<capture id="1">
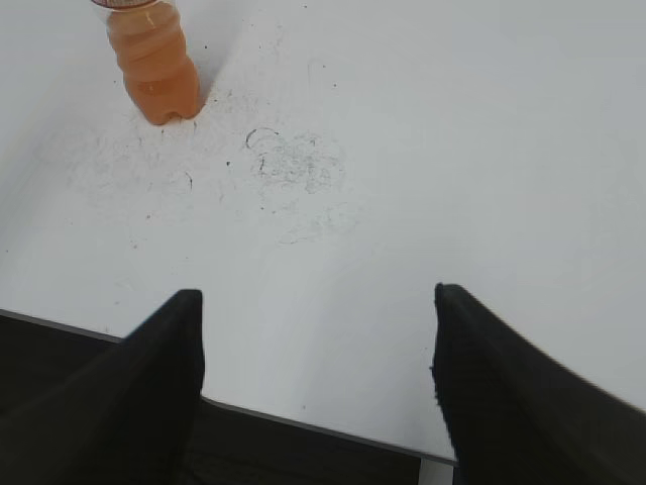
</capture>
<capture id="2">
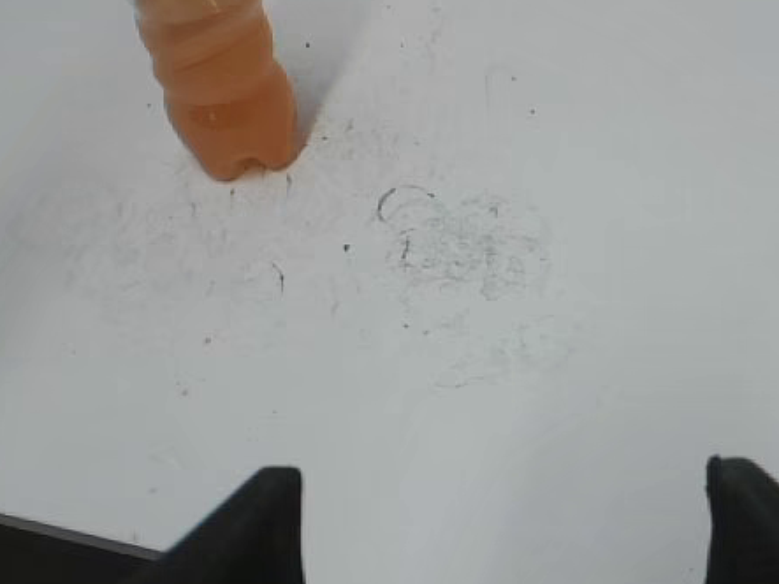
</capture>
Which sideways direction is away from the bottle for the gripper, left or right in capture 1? Right
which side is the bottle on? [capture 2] Left
